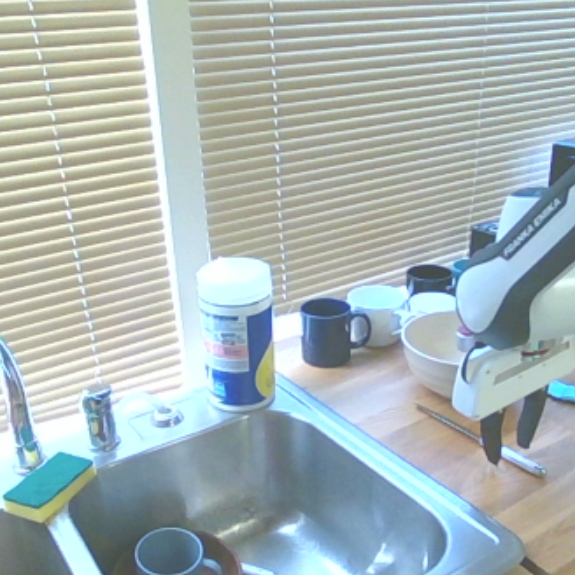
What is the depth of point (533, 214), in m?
0.59
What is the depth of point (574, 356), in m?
0.87
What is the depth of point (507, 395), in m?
0.81
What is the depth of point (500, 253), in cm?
63.0
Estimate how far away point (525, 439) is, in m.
0.91
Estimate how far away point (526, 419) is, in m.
0.89
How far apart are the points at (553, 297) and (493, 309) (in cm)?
5.6
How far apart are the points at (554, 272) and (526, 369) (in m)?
0.27
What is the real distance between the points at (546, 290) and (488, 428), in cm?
28.5
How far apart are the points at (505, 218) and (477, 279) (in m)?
0.13
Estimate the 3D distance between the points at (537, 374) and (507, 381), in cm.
5.6
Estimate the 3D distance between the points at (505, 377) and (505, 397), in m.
0.03
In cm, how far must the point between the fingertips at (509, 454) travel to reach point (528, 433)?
3.8
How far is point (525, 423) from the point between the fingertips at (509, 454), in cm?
4.6
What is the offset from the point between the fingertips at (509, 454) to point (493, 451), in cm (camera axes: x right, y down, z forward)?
-3.5, -1.3, -4.2
